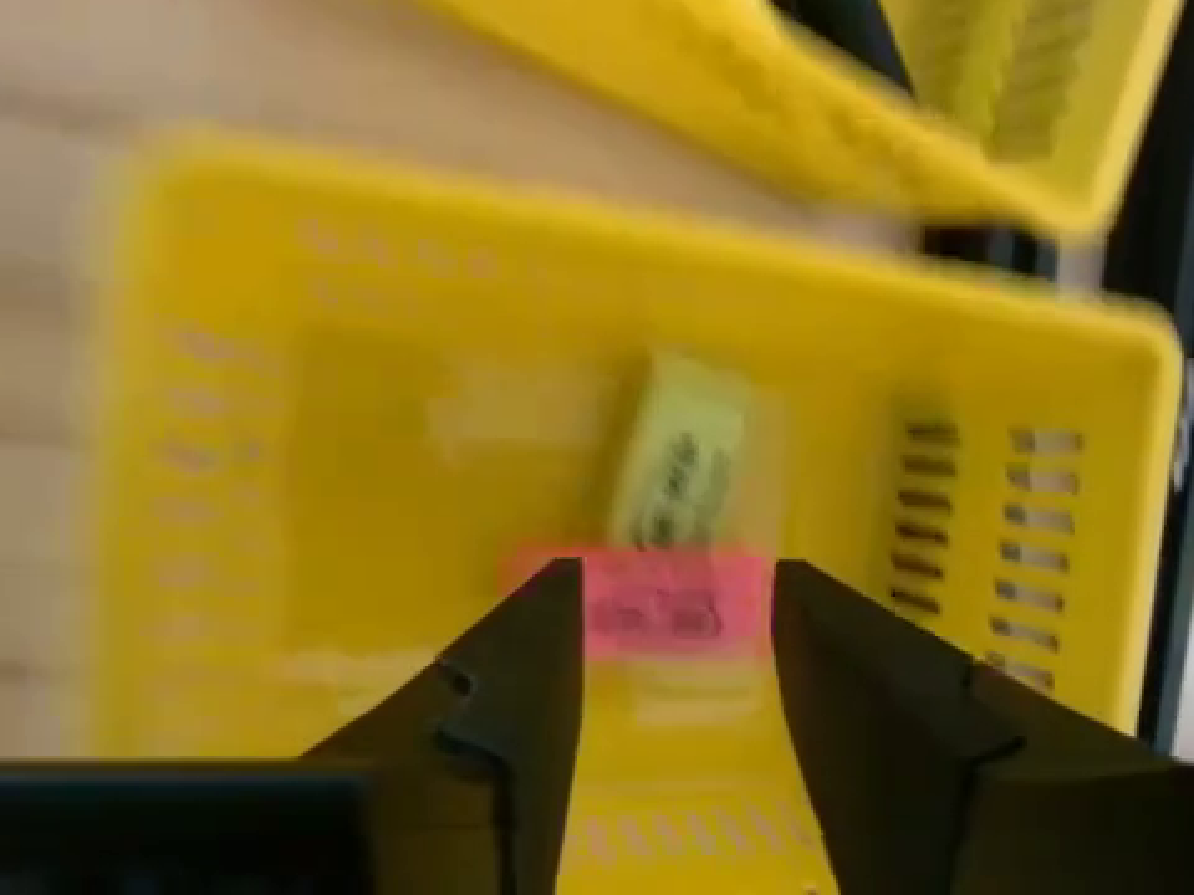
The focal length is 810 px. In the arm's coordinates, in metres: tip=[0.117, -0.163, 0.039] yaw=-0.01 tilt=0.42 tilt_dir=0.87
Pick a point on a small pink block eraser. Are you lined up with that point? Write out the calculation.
Small pink block eraser: pixel (655, 600)
Where the gripper would land: (610, 546)
Error right in the image ≈ 0.007 m
Error up in the image ≈ -0.009 m
Image right, in the arm's axes = (cos(yaw), sin(yaw)) = (cos(-0.01), sin(-0.01)) = (1.000, -0.010)
Image up, in the arm's axes = (-sin(yaw), cos(yaw)) = (0.010, 1.000)
Move = error right × image right + error up × image up = 0.007 × (1.000, -0.010) + (-0.009) × (0.010, 1.000) = (0.007, -0.009) m
Goal = tip + move = (0.117, -0.163) + (0.007, -0.009) = (0.124, -0.172) m
Distance to move = √(0.007² + (-0.009)²) = 0.011 m
Lined up (within 0.02 m)? 0.011 < 0.02, so yes
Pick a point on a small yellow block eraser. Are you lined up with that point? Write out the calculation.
Small yellow block eraser: pixel (677, 473)
Where the gripper would land: (610, 546)
Error right in the image ≈ 0.014 m
Error up in the image ≈ 0.013 m
Image right, in the arm's axes = (cos(yaw), sin(yaw)) = (cos(-0.01), sin(-0.01)) = (1.000, -0.010)
Image up, in the arm's axes = (-sin(yaw), cos(yaw)) = (0.010, 1.000)
Move = error right × image right + error up × image up = 0.014 × (1.000, -0.010) + 0.013 × (0.010, 1.000) = (0.014, 0.013) m
Goal = tip + move = (0.117, -0.163) + (0.014, 0.013) = (0.131, -0.150) m
Distance to move = √(0.014² + 0.013²) = 0.019 m
Lined up (within 0.02 m)? 0.019 < 0.02, so yes
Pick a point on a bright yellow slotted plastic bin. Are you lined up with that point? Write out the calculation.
Bright yellow slotted plastic bin: pixel (230, 498)
Where the gripper would land: (610, 546)
Error right in the image ≈ -0.061 m
Error up in the image ≈ 0.011 m
Image right, in the arm's axes = (cos(yaw), sin(yaw)) = (cos(-0.01), sin(-0.01)) = (1.000, -0.010)
Image up, in the arm's axes = (-sin(yaw), cos(yaw)) = (0.010, 1.000)
Move = error right × image right + error up × image up = -0.061 × (1.000, -0.010) + 0.011 × (0.010, 1.000) = (-0.061, 0.012) m
Goal = tip + move = (0.117, -0.163) + (-0.061, 0.012) = (0.056, -0.151) m
Distance to move = √((-0.061)² + 0.012²) = 0.062 m
Lined up (within 0.02 m)? 0.062 ≥ 0.02, so no
